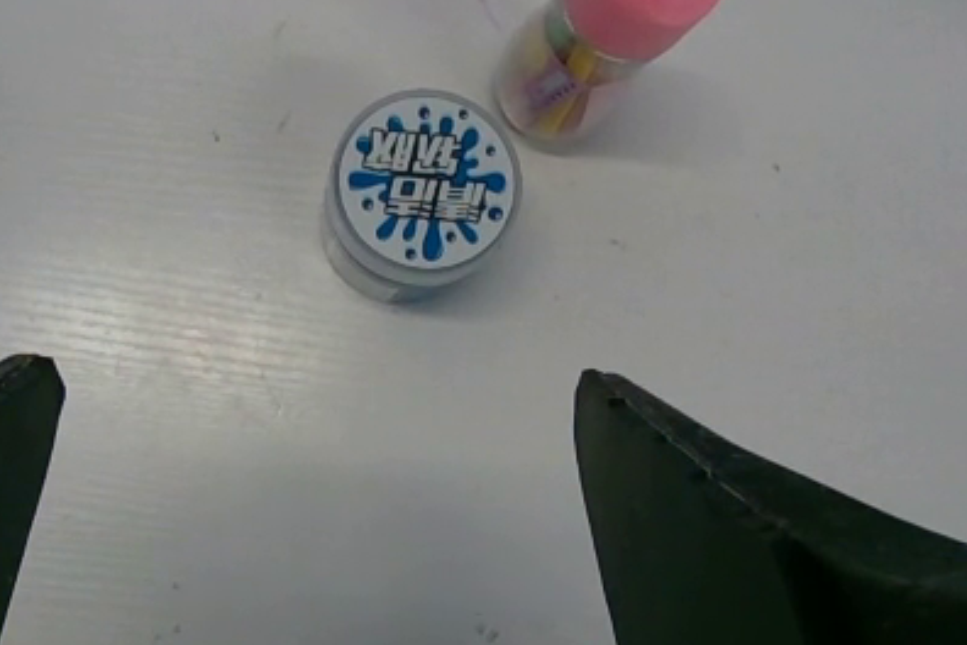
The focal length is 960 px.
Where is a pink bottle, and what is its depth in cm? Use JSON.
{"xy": [606, 25], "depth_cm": 28.4}
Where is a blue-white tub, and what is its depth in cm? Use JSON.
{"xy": [423, 191], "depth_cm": 31.4}
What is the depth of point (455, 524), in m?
0.365
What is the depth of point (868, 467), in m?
0.380
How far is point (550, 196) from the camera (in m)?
0.388
